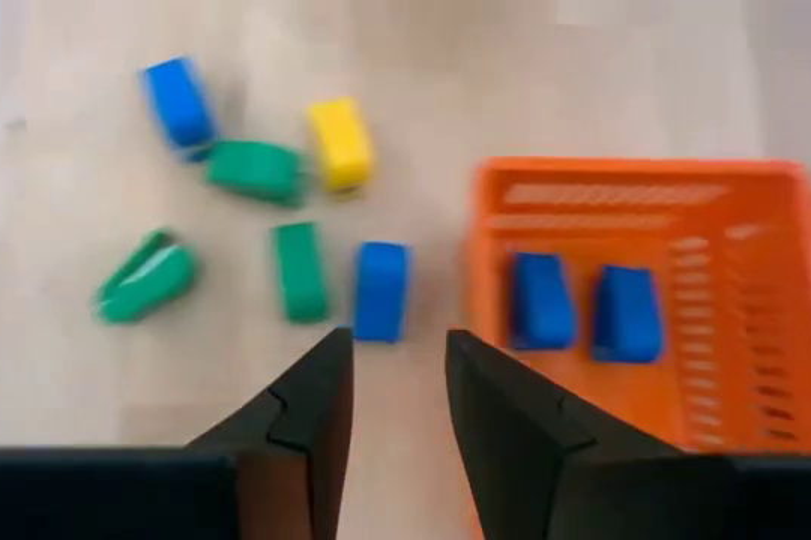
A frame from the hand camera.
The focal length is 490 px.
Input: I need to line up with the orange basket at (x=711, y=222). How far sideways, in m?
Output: right 0.129 m
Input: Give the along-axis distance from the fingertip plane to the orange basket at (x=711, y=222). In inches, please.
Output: 3.6 in
